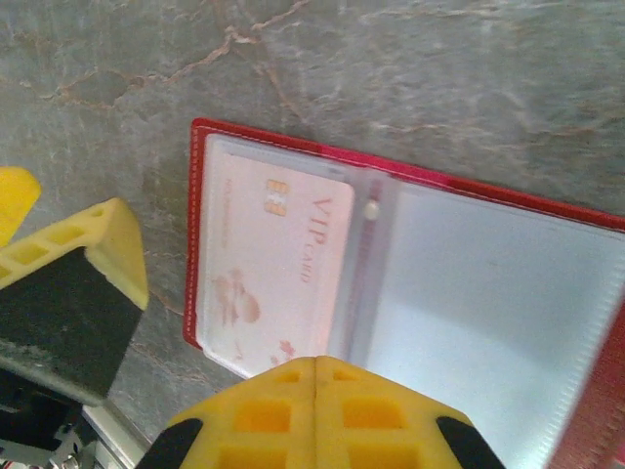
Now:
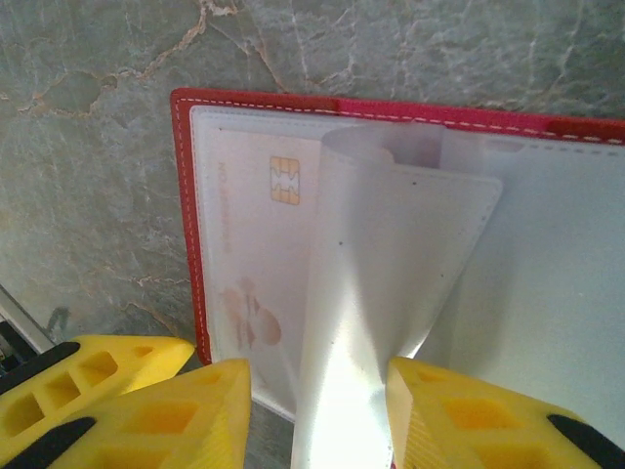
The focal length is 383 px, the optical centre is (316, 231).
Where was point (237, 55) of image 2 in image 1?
[252, 74]
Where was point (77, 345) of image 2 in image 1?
moved
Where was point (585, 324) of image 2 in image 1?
[483, 282]
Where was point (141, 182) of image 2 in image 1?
[153, 167]
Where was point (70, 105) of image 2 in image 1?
[95, 97]
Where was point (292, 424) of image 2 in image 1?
hidden
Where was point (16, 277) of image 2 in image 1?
hidden
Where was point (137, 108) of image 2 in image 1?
[159, 106]
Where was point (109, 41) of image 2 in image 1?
[142, 50]
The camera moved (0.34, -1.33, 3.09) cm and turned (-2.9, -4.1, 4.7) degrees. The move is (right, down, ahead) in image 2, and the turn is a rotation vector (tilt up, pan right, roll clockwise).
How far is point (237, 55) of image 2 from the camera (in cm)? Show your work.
Same point in image 1: (252, 74)
Lens distortion: small
With the camera's turn undone = (252, 74) rotated by (2.9, 4.1, -4.7) degrees = (265, 57)
Shift in x = 265 - 237 = 28 px
Pixels from centre = 265 - 316 = -51 px
Depth = (focal length * move right - pixels from centre * move ahead) / shift = (383 * 0.34 - (-51) * 3.09) / 28 = (130.22 - (-157.59)) / 28 = 287.81 / 28 = 10.3 cm
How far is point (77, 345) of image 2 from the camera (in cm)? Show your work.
Same point in image 1: it moved, so can't triangulate
Estimated depth ≈ 13.4 cm
